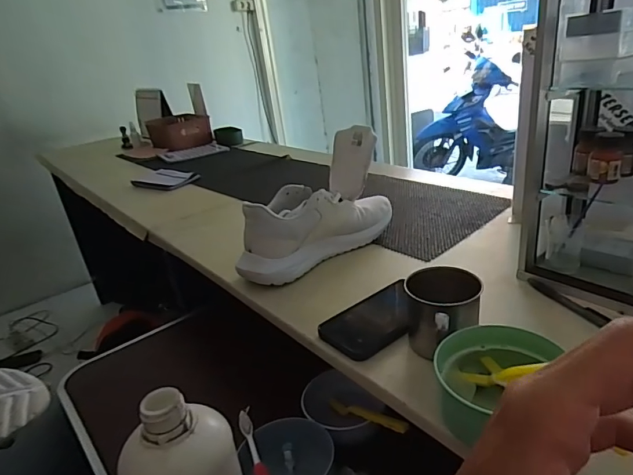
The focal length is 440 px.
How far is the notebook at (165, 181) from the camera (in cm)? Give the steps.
Opposite edges: (132, 179), (193, 182)
Real span ≈ 17.0 cm
Span in the image = √((193 − 132)² + (182 − 179)²) = 61 px
Distance = focal length × real span ÷ span in the image = 440 × 17.0 ÷ 61 = 122.6 cm
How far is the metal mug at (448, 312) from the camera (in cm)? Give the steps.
Opposite edges: (431, 266), (431, 360)
Real span ≈ 9.6 cm
Span in the image = 360 − 266 = 94 px
Distance = focal length × real span ÷ span in the image = 440 × 9.6 ÷ 94 = 44.9 cm
